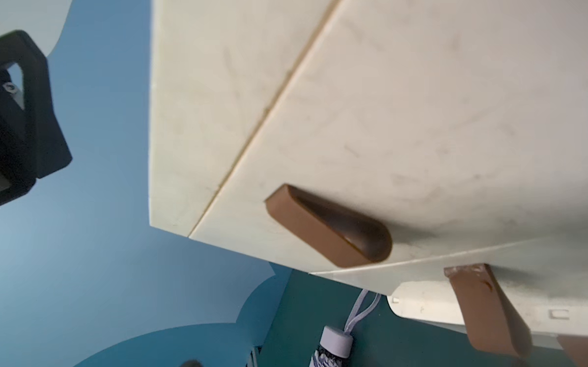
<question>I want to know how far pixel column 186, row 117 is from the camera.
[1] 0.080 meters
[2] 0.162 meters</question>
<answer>[1] 0.080 meters</answer>
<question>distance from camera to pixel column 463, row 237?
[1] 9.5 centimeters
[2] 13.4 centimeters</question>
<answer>[1] 9.5 centimeters</answer>
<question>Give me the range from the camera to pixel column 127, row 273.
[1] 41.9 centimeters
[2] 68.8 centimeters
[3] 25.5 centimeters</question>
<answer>[2] 68.8 centimeters</answer>
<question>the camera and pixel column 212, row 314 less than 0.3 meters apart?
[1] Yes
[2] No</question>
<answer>[2] No</answer>
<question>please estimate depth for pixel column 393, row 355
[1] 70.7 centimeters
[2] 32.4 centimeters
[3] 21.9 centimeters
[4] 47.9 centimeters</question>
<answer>[2] 32.4 centimeters</answer>
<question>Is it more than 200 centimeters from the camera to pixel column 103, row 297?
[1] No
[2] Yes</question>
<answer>[1] No</answer>
